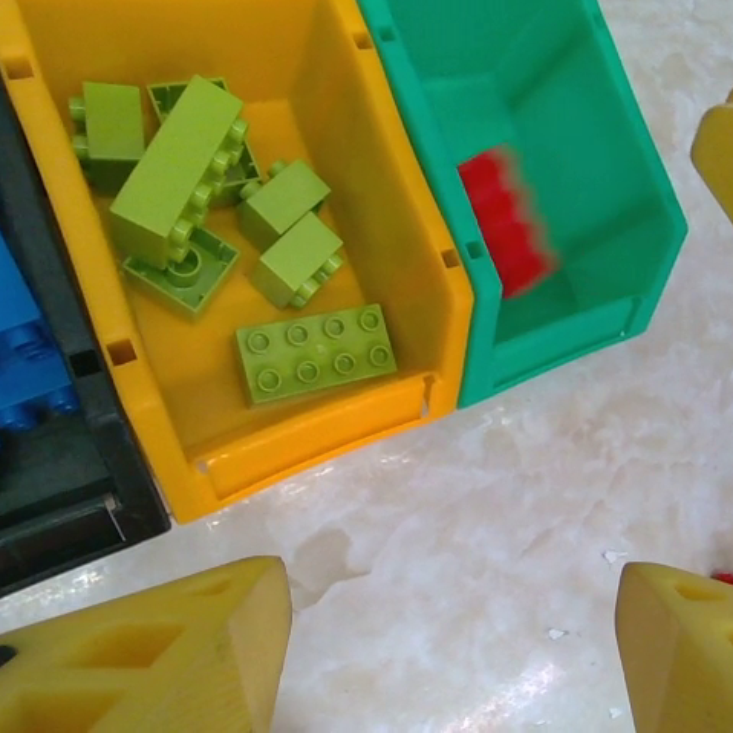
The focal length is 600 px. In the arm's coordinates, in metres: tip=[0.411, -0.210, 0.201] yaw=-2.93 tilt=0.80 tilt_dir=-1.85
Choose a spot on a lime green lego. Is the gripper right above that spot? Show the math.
Lime green lego: pixel (322, 351)
Going straight down, the gripper lands at: (263, 539)
Error right in the image ≈ 0.015 m
Error up in the image ≈ 0.078 m
Image right, in the arm's axes = (cos(yaw), sin(yaw)) = (cos(-2.93), sin(-2.93)) = (-0.978, -0.210)
Image up, in the arm's axes = (-sin(yaw), cos(yaw)) = (0.210, -0.978)
Move = error right * image right + error up * image up = 0.015 * (-0.978, -0.210) + 0.078 * (0.210, -0.978) = (0.002, -0.079) m
New position = tip + move = (0.411, -0.210) + (0.002, -0.079) = (0.413, -0.289) m
Distance to move = sqrt(0.002^2 + (-0.079)^2) = 0.079 m
Lined up (within 0.02 m)? 0.079 >= 0.02, so no
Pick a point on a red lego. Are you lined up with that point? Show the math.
Red lego: pixel (511, 234)
Going straight down, the gripper lands at: (263, 539)
Error right in the image ≈ 0.096 m
Error up in the image ≈ 0.139 m
Image right, in the arm's axes = (cos(yaw), sin(yaw)) = (cos(-2.93), sin(-2.93)) = (-0.978, -0.210)
Image up, in the arm's axes = (-sin(yaw), cos(yaw)) = (0.210, -0.978)
Move = error right * image right + error up * image up = 0.096 * (-0.978, -0.210) + 0.139 * (0.210, -0.978) = (-0.065, -0.156) m
New position = tip + move = (0.411, -0.210) + (-0.065, -0.156) = (0.346, -0.366) m
Distance to move = sqrt((-0.065)^2 + (-0.156)^2) = 0.169 m
Lined up (within 0.02 m)? 0.169 >= 0.02, so no
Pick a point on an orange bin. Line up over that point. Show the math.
Orange bin: pixel (297, 58)
Going straight down, the gripper lands at: (263, 539)
Error right in the image ≈ -0.007 m, after correcting for the viewing angle (in raw pixels, the point is right of the landing spot)
Error up in the image ≈ 0.202 m
Image right, in the arm's axes = (cos(yaw), sin(yaw)) = (cos(-2.93), sin(-2.93)) = (-0.978, -0.210)
Image up, in the arm's axes = (-sin(yaw), cos(yaw)) = (0.210, -0.978)
Move = error right * image right + error up * image up = -0.007 * (-0.978, -0.210) + 0.202 * (0.210, -0.978) = (0.049, -0.196) m
New position = tip + move = (0.411, -0.210) + (0.049, -0.196) = (0.460, -0.406) m
Distance to move = sqrt(0.049^2 + (-0.196)^2) = 0.202 m
Lined up before moving (within 0.02 m)? 0.202 >= 0.02, so no
